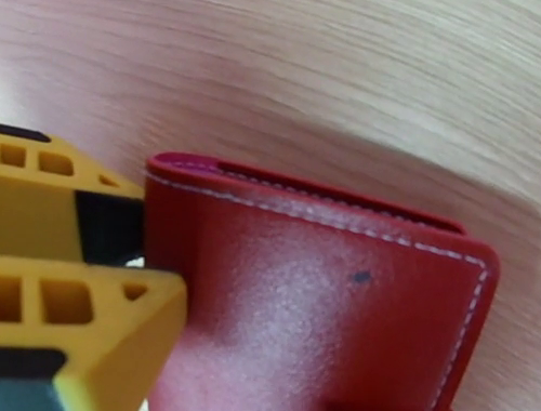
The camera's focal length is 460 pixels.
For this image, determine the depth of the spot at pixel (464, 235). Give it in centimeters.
approx. 8.1 centimeters

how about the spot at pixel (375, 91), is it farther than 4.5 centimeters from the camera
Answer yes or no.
yes

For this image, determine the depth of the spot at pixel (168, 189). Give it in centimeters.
approx. 9.4 centimeters

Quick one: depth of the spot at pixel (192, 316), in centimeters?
approx. 9.8 centimeters

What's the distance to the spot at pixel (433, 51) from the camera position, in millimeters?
approx. 79 millimeters

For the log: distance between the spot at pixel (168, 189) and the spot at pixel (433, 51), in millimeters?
approx. 60 millimeters

